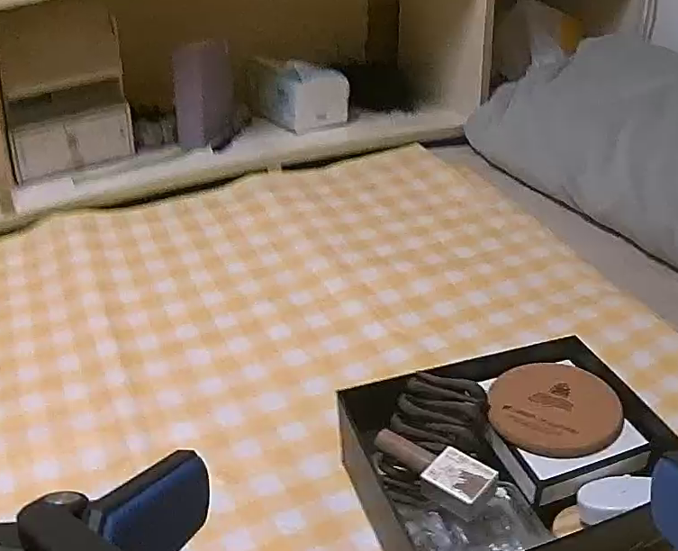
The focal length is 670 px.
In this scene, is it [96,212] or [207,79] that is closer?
[96,212]

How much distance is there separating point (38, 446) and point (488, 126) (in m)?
0.71

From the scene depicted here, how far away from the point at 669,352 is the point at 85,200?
2.207ft

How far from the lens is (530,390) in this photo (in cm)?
45.4

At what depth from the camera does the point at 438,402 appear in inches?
17.39

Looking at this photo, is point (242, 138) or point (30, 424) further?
point (242, 138)

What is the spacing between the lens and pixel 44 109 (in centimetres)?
81.8

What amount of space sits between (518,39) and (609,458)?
0.90 metres

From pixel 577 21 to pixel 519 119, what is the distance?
40.3 cm

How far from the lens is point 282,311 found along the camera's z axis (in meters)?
0.63

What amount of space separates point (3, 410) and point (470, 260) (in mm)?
486

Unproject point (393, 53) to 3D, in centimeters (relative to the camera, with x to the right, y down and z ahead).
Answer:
(8.9, -39.4, 115.0)

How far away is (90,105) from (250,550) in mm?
654

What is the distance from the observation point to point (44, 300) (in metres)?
0.63

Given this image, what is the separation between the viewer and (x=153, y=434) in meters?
0.50

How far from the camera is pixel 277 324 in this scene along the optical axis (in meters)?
0.62

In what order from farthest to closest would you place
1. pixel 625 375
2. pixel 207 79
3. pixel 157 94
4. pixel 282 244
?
1. pixel 157 94
2. pixel 207 79
3. pixel 282 244
4. pixel 625 375

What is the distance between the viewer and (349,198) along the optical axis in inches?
32.14

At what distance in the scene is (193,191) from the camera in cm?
85.9

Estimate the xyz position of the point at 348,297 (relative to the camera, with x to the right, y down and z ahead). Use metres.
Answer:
(0.009, 0.021, 0.650)

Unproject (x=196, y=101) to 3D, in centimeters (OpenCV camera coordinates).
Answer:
(-19.5, -23.2, 87.2)

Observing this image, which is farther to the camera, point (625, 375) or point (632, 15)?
point (632, 15)

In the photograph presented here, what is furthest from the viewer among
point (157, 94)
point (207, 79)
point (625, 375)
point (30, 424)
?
point (157, 94)
